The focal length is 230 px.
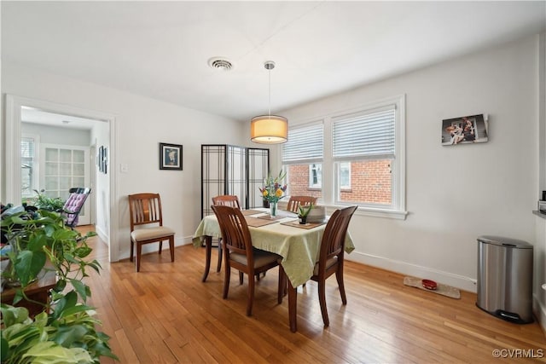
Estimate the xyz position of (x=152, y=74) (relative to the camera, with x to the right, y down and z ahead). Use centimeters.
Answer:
(-148, -131, 276)

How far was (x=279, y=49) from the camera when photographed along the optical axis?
2234 millimetres

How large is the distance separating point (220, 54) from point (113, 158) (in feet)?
7.13

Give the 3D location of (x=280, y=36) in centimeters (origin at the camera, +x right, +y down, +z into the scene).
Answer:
(6, -131, 202)

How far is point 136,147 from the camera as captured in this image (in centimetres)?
343

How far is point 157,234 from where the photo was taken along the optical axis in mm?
3062

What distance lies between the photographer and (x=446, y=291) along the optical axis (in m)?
2.33

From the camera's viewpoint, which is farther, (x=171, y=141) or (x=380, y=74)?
(x=171, y=141)

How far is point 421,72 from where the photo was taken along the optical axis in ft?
8.63

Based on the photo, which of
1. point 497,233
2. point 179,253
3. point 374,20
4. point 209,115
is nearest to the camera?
point 374,20

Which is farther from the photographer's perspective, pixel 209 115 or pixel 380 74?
pixel 209 115

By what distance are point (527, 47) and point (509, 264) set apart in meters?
1.95

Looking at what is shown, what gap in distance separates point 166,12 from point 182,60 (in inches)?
27.4

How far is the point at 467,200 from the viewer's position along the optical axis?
235cm

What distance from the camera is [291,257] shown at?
1.75 m

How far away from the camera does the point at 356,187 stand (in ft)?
10.9

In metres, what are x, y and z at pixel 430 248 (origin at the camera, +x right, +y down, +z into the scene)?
(1.80, 0.76, 2.58)

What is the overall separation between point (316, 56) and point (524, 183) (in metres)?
2.29

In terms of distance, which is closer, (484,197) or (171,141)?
(484,197)

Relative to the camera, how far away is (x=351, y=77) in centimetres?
282

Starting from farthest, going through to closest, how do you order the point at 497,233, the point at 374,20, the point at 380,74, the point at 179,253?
the point at 179,253, the point at 380,74, the point at 497,233, the point at 374,20

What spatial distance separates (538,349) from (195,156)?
4.48m

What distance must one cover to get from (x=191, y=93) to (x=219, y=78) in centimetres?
72
